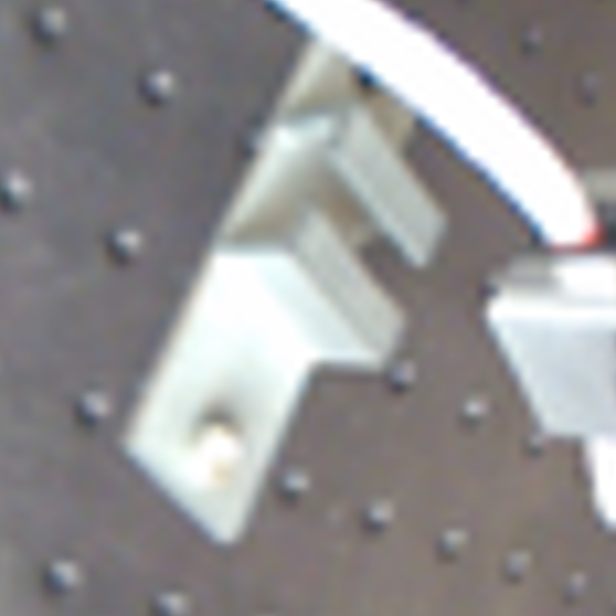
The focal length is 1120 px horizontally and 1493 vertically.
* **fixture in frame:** Y
